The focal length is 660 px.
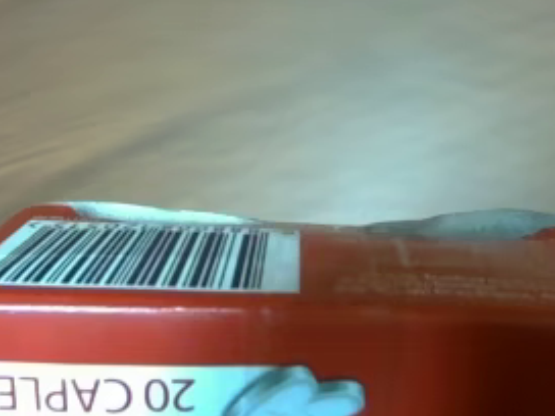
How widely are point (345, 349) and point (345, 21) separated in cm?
27.6

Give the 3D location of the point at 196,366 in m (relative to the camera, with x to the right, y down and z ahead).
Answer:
(-0.007, 0.013, 0.056)

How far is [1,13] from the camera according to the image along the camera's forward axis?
355 mm

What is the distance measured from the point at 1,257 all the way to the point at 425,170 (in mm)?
254

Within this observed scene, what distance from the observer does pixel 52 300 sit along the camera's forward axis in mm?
55

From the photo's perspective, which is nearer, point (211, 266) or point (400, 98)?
point (211, 266)

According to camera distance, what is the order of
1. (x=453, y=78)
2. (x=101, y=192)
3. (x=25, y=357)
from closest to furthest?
(x=25, y=357)
(x=453, y=78)
(x=101, y=192)

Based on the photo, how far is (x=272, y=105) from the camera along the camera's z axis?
1.040 feet

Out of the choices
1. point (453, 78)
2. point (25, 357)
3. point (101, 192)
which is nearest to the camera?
point (25, 357)

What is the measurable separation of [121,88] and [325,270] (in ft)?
0.961

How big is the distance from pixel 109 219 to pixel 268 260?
0.067ft

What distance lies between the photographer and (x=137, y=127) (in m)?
0.332

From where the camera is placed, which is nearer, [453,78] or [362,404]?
[362,404]

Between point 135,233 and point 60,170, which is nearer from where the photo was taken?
point 135,233

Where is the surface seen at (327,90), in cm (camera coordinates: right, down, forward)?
(2.4, -5.5, 31.2)

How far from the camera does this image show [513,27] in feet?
0.966

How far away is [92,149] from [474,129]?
0.186 m

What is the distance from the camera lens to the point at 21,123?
13.65 inches

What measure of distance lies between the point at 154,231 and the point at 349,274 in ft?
0.073

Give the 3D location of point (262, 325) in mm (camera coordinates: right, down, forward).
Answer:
(-1, 10, 55)

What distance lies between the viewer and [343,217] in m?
0.305

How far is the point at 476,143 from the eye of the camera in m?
0.294

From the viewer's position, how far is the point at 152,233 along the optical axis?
7.0 centimetres
